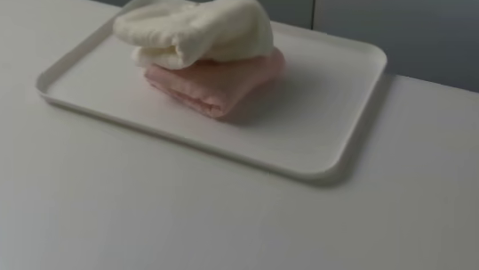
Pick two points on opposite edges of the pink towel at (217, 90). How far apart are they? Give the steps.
Actual span: about 6.1 cm
Edges: (214, 63), (221, 117)
Span in pixels = sqrt((221 - 214)^2 + (117 - 63)^2) = 54 px
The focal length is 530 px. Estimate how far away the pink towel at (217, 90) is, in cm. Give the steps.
Distance from the camera = focal length * actual span / span in pixels = 530 * 6.1 / 54 = 59.9 cm
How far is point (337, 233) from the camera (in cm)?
49.5
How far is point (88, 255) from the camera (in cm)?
47.4
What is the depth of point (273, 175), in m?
0.544
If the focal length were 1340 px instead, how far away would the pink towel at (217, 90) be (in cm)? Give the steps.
Distance from the camera = focal length * actual span / span in pixels = 1340 * 6.1 / 54 = 151.4 cm
